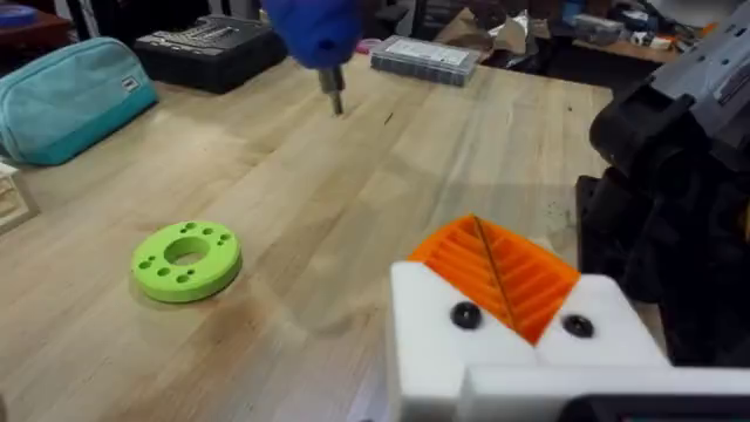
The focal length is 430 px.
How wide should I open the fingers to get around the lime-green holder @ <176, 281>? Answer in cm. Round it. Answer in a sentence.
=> The lime-green holder @ <176, 281> has a width of 9cm.
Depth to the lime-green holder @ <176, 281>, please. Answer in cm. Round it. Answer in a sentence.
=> The lime-green holder @ <176, 281> is at a depth of 35cm.
